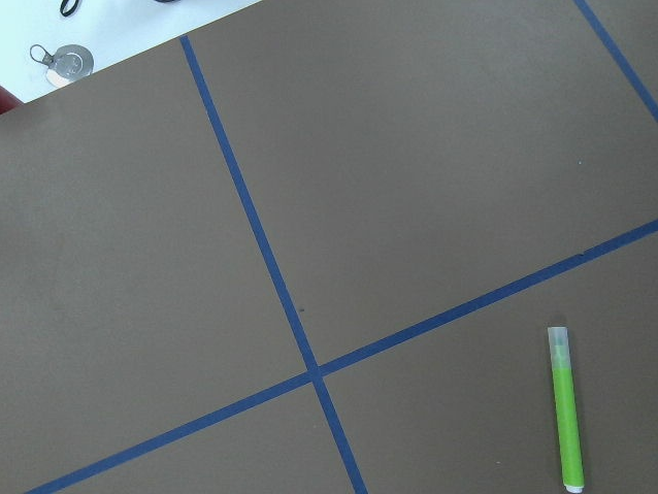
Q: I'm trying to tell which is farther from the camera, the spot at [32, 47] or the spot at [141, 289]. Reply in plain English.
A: Between the spot at [141, 289] and the spot at [32, 47], the one that lies farther from the camera is the spot at [32, 47].
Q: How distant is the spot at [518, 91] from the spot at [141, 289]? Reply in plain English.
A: The spot at [141, 289] and the spot at [518, 91] sit about 42.7 centimetres from each other.
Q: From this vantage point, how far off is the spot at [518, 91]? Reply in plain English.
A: The spot at [518, 91] has a depth from the camera of 48.5 centimetres.
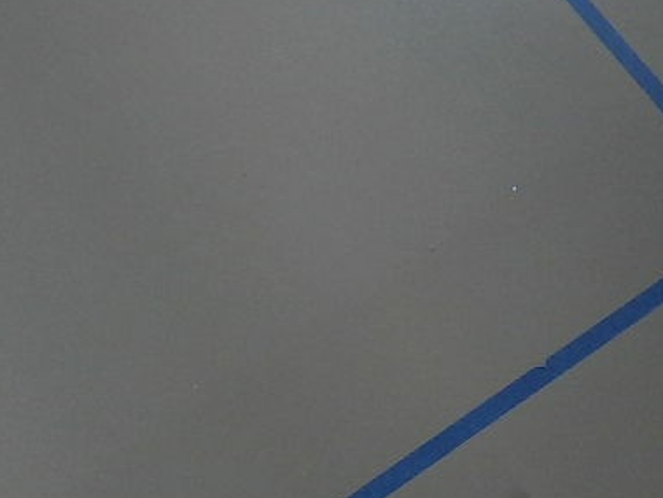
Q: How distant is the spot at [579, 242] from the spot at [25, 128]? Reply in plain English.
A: The spot at [25, 128] and the spot at [579, 242] sit about 29.5 centimetres from each other.
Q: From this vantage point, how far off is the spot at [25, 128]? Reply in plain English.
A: The spot at [25, 128] has a depth from the camera of 43.5 centimetres.
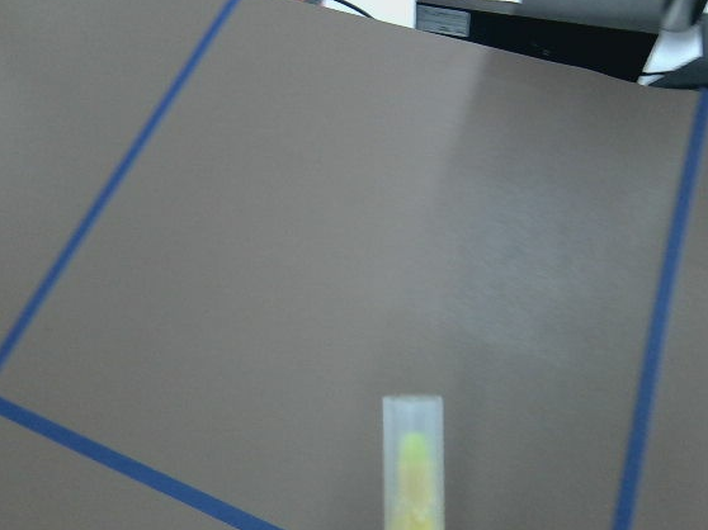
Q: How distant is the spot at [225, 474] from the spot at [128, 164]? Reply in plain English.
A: The spot at [128, 164] and the spot at [225, 474] sit about 32.3 centimetres from each other.
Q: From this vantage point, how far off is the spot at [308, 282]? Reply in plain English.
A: The spot at [308, 282] has a depth from the camera of 49.1 centimetres.
